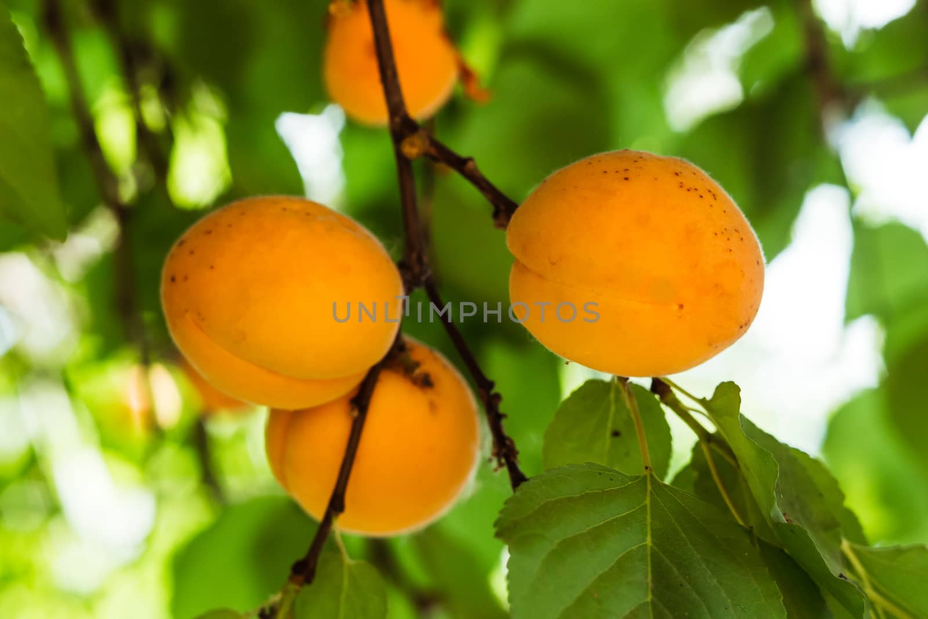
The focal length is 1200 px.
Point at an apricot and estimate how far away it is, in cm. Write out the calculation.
Pixel: (635, 264)
Edge pixels: (507, 241), (763, 288)
Apparent size = sqrt((763 - 507)**2 + (288 - 241)**2) = 260 px
Actual size ~ 4.6 cm
Distance from the camera = focal length * actual size / apparent size = 1200 * 4.6 / 260 = 21.2 cm
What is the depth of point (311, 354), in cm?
22.2
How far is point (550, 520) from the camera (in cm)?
21.1
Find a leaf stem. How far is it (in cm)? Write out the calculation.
Pixel: (637, 422)
Edge pixels: (622, 376), (649, 473)
Apparent size = sqrt((649 - 622)**2 + (473 - 376)**2) = 101 px
Actual size ~ 2.0 cm
Distance from the camera = focal length * actual size / apparent size = 1200 * 2.0 / 101 = 23.8 cm
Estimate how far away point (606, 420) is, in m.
0.240
